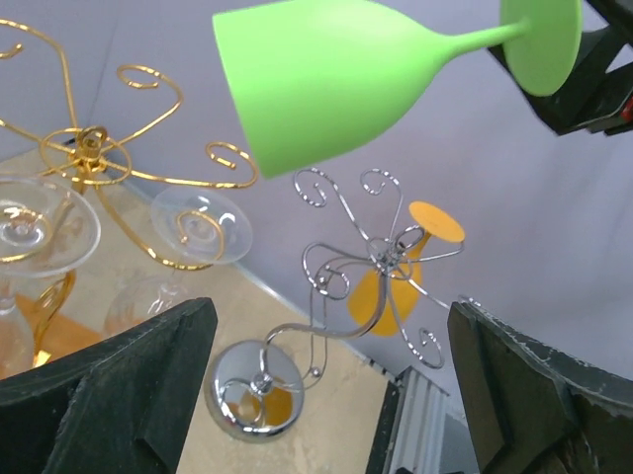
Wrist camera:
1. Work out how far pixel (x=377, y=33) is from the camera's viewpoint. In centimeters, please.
19.1 cm
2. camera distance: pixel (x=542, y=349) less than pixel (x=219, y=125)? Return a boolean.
true
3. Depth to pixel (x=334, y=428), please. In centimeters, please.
64.9 cm
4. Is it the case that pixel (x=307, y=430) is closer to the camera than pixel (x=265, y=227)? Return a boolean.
true
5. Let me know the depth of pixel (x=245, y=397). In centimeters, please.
58.9 cm
